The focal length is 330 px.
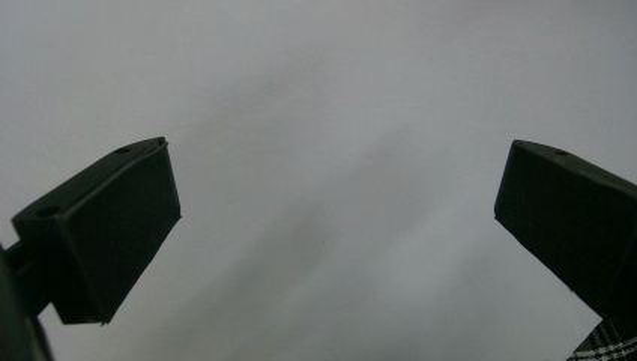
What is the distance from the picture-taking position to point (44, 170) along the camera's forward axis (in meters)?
0.15

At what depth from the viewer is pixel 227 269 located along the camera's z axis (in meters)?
0.14

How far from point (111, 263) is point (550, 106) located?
20.9 cm

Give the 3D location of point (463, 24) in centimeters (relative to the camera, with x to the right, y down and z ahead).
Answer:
(8.8, -9.3, 19.4)

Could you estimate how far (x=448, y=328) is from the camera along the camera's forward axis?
13.6 centimetres

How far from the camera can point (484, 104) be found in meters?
0.17

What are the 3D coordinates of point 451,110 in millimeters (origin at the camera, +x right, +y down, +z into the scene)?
(72, -37, 173)

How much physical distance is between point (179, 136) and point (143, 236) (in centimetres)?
9.9

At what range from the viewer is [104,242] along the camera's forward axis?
0.209 feet

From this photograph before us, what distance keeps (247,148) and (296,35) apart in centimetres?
7.7

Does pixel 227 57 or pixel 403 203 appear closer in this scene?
pixel 403 203

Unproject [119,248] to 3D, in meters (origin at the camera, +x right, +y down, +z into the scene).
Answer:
(-0.041, 0.014, 0.068)

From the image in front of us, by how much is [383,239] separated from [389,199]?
0.02m

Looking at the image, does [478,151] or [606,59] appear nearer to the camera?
[478,151]

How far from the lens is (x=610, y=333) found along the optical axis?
0.14 metres

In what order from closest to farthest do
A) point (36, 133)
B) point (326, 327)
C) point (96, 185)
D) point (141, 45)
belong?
point (96, 185) → point (326, 327) → point (36, 133) → point (141, 45)

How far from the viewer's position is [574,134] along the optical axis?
0.17 meters

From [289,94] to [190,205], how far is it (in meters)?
0.08

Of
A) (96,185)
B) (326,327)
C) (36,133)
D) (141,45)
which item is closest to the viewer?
(96,185)

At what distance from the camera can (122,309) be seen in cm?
13.4

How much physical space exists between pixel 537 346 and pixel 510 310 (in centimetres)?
1.6

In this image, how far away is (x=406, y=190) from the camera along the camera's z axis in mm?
157

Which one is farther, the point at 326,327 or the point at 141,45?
the point at 141,45
